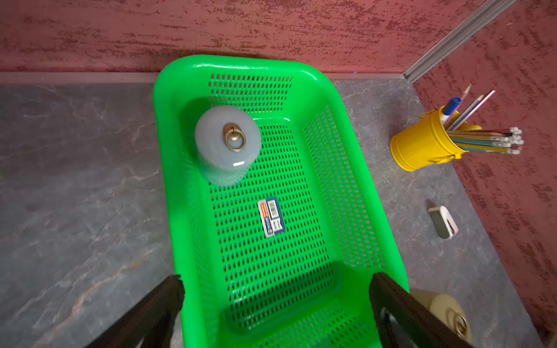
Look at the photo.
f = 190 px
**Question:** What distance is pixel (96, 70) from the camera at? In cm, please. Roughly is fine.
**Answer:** The camera is 31 centimeters from pixel (96, 70).

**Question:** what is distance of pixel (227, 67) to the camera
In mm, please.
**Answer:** The depth is 266 millimeters.

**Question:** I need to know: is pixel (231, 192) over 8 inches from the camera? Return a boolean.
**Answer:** true

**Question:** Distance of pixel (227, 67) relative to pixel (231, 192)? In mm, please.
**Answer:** Roughly 168 millimeters in a straight line.

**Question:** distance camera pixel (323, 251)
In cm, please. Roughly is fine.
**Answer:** I'd say 33 centimeters.

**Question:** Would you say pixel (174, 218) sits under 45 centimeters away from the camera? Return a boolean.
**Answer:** true

